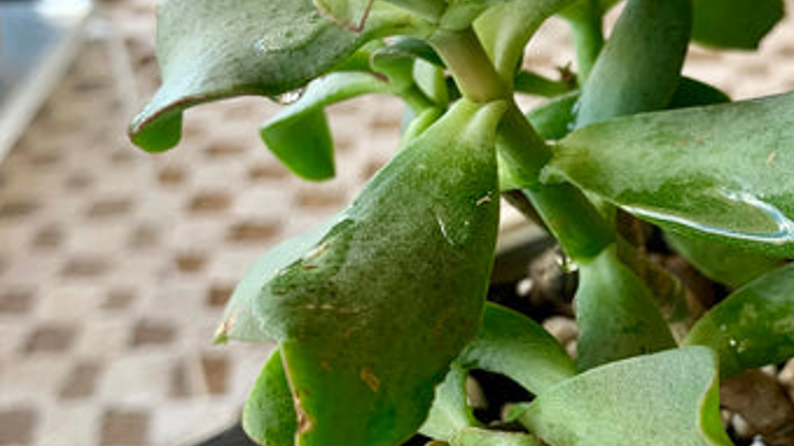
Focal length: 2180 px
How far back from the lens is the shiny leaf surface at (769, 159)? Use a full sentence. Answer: Judging by eye, the shiny leaf surface at (769, 159) is 11.1 in from the camera.
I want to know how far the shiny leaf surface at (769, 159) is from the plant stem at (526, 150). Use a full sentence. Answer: Taking depth into account, the shiny leaf surface at (769, 159) and the plant stem at (526, 150) are 1.5 in apart.
